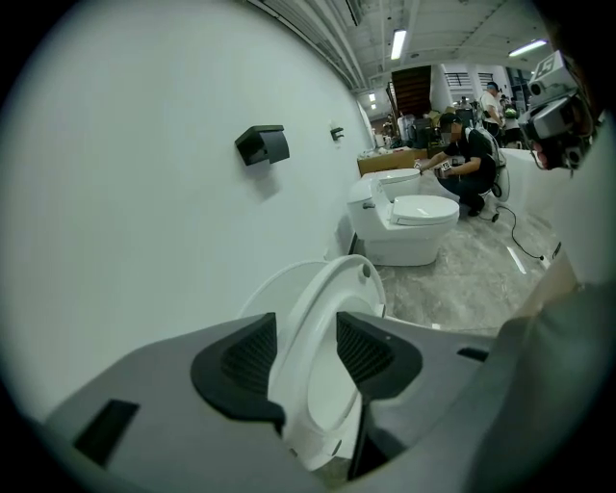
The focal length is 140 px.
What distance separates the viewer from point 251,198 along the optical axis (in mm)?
480

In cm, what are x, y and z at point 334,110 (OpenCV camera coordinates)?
(34.0, -163.4, 138.9)

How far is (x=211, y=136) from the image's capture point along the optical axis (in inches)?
13.41

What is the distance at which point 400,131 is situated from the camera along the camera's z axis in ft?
13.34

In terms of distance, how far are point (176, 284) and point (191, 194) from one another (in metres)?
0.23

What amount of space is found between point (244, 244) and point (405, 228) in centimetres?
89.1

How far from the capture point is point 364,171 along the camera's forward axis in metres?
2.06

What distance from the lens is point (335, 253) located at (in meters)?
1.05

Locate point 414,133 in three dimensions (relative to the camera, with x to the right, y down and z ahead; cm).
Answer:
(354.5, -362.9, 342.0)

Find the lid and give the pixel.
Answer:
(266,295)

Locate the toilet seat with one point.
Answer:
(322, 327)

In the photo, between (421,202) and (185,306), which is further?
(421,202)

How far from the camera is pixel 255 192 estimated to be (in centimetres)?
49.3

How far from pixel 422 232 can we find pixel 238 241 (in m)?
0.99

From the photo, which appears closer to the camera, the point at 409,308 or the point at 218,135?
the point at 218,135

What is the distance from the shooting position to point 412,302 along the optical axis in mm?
772

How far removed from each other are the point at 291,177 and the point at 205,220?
45.8 centimetres

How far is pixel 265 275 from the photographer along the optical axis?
51.6 centimetres

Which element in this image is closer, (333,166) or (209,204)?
(209,204)
